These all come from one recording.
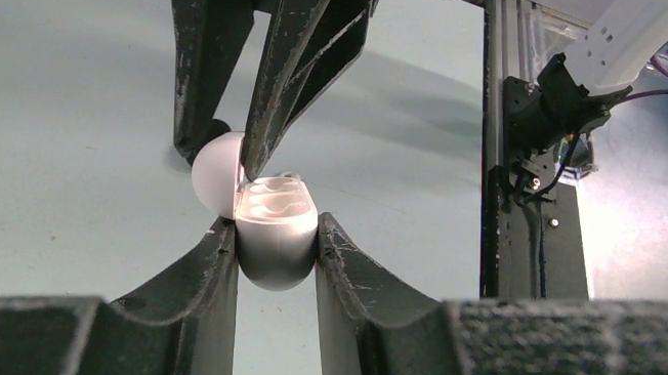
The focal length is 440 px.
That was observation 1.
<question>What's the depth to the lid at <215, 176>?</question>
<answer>Maybe 12.6 cm.</answer>
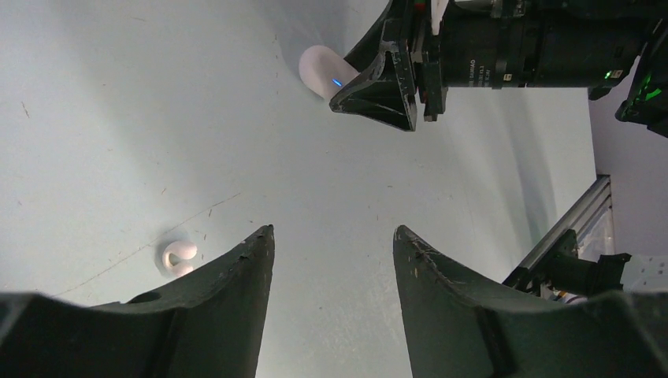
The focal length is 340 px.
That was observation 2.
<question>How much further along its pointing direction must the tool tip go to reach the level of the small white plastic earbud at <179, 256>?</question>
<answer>4.1 cm or so.</answer>
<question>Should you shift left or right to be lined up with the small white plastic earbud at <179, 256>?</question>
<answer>I'm going with left.</answer>
